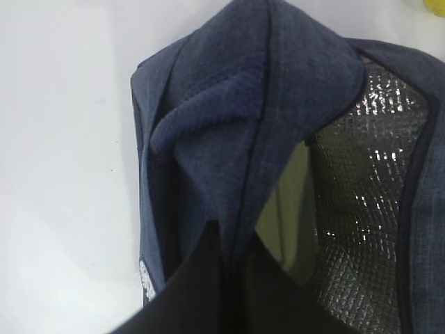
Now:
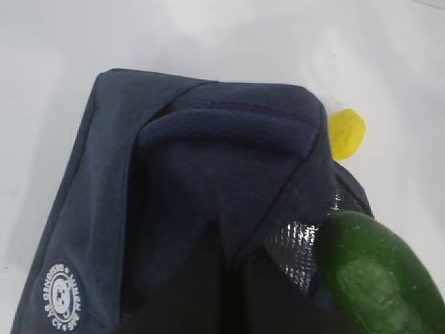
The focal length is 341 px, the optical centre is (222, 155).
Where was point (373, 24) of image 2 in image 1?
out of view
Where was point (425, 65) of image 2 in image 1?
out of view
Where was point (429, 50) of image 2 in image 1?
out of view
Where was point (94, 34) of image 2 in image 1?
out of view
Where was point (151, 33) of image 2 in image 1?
out of view
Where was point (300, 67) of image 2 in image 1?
out of view
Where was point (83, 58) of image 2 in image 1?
out of view
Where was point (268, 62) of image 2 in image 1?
out of view
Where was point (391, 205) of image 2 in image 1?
out of view
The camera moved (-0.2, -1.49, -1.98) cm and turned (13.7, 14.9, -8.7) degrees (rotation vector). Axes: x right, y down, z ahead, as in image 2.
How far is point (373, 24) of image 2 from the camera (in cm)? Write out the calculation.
Same point in image 1: out of view, so can't triangulate
Depth ≈ 39.9 cm
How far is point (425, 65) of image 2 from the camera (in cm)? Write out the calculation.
Same point in image 1: out of view, so can't triangulate
Depth ≈ 42.1 cm
